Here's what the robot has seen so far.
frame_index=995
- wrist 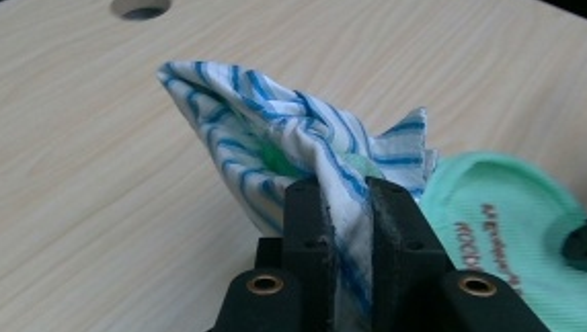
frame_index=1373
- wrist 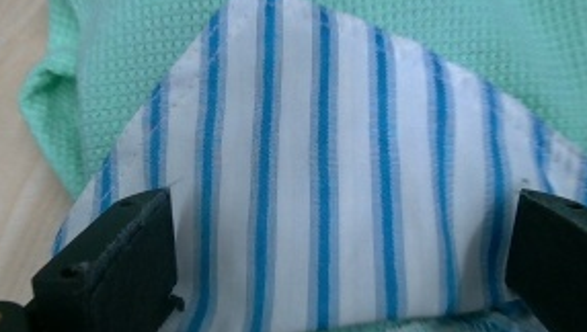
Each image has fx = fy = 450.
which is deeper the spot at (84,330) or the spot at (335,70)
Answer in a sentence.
The spot at (335,70) sits farther back.
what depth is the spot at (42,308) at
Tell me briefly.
Somewhere near 61 mm.
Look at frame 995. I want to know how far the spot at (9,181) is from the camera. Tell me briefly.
258 mm from the camera.
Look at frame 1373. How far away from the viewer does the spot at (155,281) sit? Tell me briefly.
Close to 81 mm.
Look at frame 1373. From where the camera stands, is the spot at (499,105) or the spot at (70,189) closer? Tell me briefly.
The spot at (499,105).
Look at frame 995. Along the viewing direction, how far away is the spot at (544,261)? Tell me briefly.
235 mm from the camera.
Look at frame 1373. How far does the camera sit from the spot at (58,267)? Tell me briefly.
Estimated at 63 mm.
